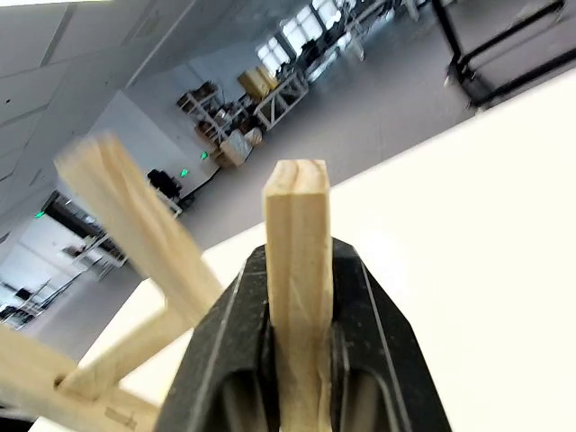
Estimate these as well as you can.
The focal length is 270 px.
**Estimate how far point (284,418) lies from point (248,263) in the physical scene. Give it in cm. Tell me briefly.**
Roughly 3.9 centimetres in a straight line.

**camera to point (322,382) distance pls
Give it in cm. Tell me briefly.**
I'd say 6.4 centimetres.

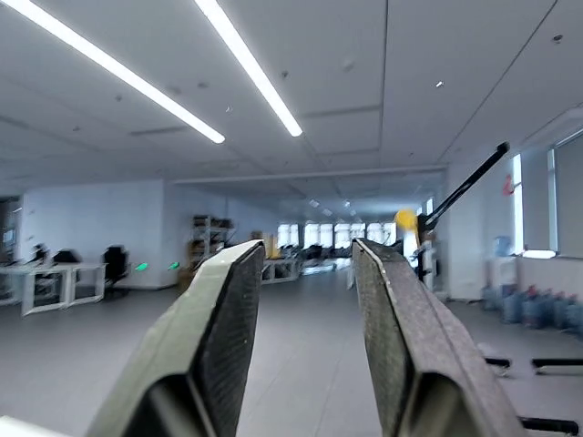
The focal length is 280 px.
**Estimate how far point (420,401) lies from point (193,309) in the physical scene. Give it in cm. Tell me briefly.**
Roughly 5.2 centimetres in a straight line.

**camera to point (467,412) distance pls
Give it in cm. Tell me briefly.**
I'd say 5.1 centimetres.

